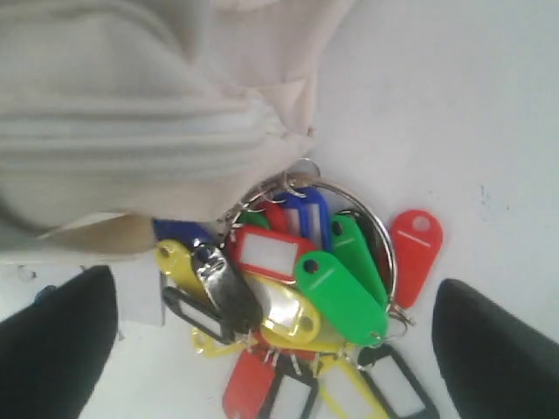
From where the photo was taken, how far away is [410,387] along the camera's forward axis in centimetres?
20.1

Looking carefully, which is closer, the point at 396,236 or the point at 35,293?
the point at 396,236

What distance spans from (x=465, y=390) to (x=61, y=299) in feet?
0.311

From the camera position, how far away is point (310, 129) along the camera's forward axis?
7.60 inches

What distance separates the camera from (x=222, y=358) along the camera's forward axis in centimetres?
23.5

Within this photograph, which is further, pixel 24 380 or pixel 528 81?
pixel 528 81

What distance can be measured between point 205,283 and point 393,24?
14.3cm

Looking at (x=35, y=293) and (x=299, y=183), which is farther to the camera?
(x=35, y=293)

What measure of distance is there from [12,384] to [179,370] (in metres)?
0.184

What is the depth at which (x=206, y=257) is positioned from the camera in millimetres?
206

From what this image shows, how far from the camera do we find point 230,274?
20.1 cm

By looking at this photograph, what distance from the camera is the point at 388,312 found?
18.5 cm

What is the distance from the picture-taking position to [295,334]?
0.194 metres

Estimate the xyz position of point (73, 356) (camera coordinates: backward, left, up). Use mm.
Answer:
(-97, 46, -37)

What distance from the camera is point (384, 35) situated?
0.182m

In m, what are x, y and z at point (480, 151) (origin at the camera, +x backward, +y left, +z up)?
(-0.177, -0.083, 0.016)

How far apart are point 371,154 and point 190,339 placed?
14.2 centimetres

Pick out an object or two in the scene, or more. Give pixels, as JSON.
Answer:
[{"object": "ring", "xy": [386, 245]}]
